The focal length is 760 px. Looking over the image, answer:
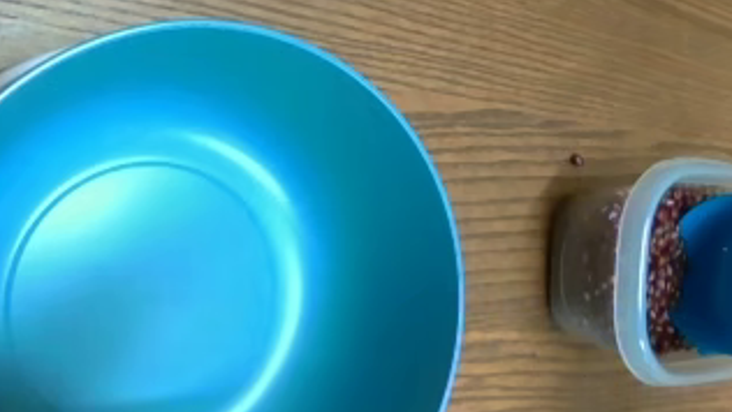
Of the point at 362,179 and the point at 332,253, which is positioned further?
the point at 332,253

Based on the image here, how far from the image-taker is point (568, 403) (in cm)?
44.2

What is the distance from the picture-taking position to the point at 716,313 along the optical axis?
1.293 ft

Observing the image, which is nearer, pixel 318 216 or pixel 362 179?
pixel 362 179

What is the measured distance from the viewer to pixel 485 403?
1.323 feet

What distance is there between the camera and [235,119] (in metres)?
0.26

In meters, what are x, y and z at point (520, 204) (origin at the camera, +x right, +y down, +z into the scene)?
(0.086, -0.001, 0.414)

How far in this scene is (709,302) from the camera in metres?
0.40

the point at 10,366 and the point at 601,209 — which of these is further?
the point at 601,209

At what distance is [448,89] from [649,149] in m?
0.17

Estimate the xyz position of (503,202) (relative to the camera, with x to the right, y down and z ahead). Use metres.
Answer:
(0.075, -0.002, 0.406)

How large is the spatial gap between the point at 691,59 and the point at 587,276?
0.677 ft

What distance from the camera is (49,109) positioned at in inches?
8.21

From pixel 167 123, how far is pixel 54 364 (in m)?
0.09

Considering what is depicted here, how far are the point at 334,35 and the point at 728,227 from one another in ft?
0.78

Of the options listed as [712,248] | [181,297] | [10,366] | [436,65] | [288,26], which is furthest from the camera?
[712,248]

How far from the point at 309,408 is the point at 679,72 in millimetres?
358

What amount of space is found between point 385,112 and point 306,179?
0.05 m

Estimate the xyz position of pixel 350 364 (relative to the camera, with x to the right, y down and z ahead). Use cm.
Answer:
(-0.5, 5.8, 27.6)

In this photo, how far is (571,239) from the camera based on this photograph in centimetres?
40.5

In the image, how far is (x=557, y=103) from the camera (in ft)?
1.40

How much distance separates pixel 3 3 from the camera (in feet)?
0.87

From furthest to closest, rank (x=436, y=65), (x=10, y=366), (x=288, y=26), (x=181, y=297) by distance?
(x=436, y=65) > (x=288, y=26) > (x=181, y=297) > (x=10, y=366)
